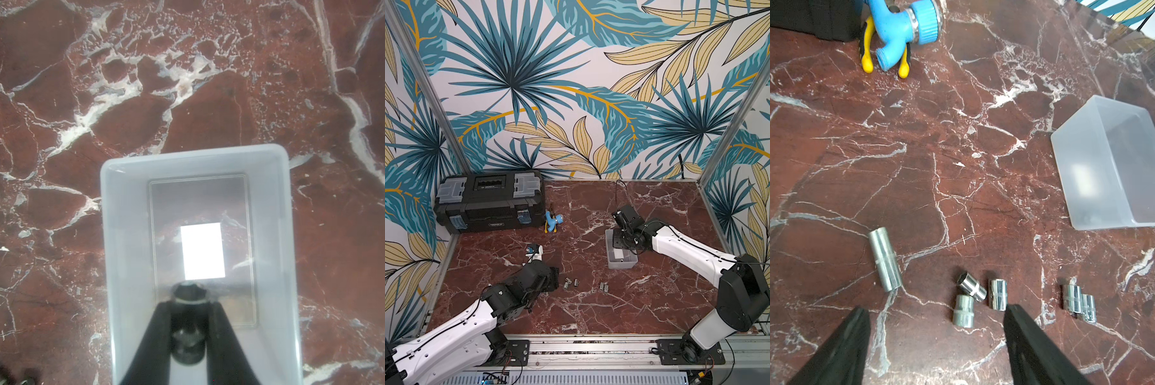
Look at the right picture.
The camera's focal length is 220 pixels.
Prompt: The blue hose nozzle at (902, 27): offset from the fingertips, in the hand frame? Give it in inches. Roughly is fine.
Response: Approximately 1 inch to the left, 5 inches up and 8 inches forward.

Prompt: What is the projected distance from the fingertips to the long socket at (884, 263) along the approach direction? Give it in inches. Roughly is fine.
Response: Looks like 3 inches.

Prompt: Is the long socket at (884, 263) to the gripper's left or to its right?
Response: Hmm, left.

